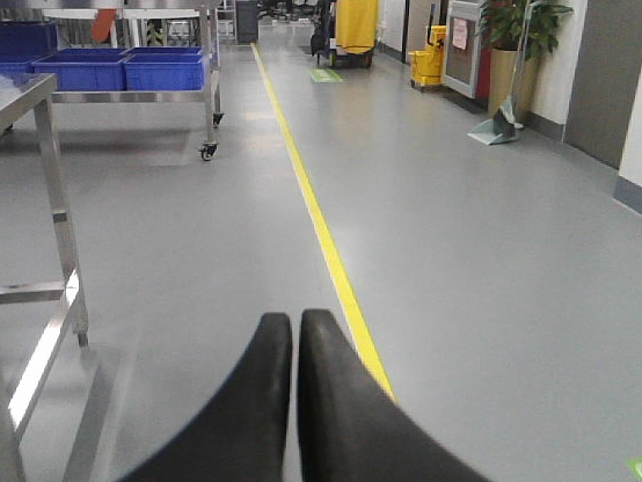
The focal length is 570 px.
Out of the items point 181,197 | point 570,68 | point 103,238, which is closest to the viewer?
point 103,238

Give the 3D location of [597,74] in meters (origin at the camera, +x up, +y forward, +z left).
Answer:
(0.952, 3.317, -1.575)

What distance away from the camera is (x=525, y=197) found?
2.831m

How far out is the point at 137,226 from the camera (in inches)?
95.50

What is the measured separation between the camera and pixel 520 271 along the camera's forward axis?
7.075ft

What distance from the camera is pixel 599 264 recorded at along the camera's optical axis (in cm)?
223.1

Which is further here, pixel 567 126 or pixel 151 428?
pixel 567 126

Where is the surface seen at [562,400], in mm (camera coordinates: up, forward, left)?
(-407, 1541, -619)

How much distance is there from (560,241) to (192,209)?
1580 mm

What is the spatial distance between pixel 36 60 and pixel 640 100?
9.994ft

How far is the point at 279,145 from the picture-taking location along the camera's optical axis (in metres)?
3.559

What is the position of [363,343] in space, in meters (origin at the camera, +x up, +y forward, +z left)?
(-0.304, 1.736, -0.126)

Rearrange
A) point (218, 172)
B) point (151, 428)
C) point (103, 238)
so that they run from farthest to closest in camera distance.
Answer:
1. point (218, 172)
2. point (103, 238)
3. point (151, 428)

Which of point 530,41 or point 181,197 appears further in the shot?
point 530,41

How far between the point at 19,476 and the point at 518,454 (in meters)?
1.065

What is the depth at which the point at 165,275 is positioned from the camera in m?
2.066

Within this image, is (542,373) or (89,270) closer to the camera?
(542,373)

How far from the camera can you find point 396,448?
7.3cm

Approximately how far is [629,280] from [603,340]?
1.468 ft

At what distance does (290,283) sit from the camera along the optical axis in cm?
203.1

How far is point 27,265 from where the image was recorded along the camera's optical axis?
6.899 feet

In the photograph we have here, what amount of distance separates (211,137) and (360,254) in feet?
4.690

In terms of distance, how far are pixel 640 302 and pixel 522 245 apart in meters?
0.491
